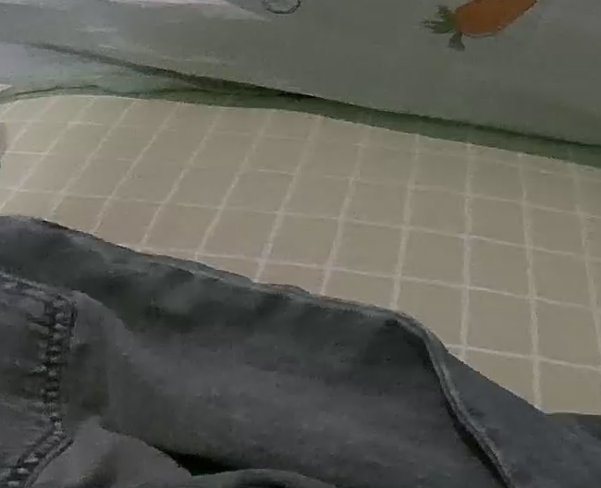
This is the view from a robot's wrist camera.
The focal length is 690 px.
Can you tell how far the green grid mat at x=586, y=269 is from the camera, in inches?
Estimated at 15.3 in.

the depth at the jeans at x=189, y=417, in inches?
10.8 in, roughly.

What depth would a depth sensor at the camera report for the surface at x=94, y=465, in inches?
It's roughly 10.0 in from the lens.

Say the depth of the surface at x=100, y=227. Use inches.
About 16.3 in.

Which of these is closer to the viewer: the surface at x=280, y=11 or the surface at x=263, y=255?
The surface at x=263, y=255 is closest.

